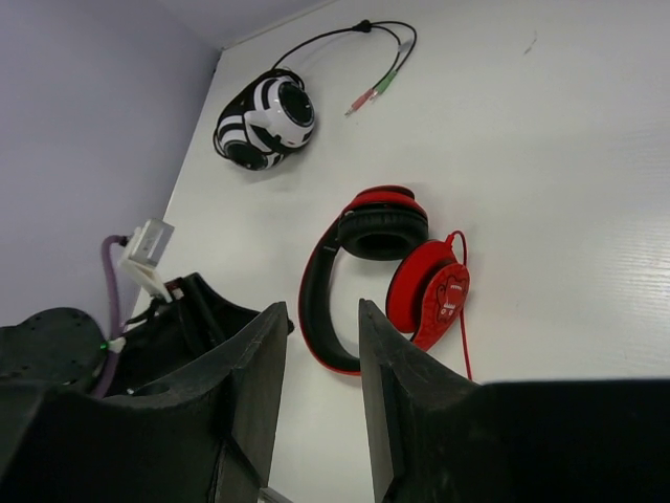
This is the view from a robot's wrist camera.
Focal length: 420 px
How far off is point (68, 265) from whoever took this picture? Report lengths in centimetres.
Roughly 74.9 centimetres.
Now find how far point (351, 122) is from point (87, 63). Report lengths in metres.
Looks like 0.541 metres.
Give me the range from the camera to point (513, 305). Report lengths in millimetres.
Its depth is about 350 millimetres.
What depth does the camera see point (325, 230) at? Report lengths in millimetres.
I'd say 519 millimetres.
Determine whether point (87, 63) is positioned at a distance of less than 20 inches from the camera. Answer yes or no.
No.
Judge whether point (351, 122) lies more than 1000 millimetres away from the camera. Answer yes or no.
No.
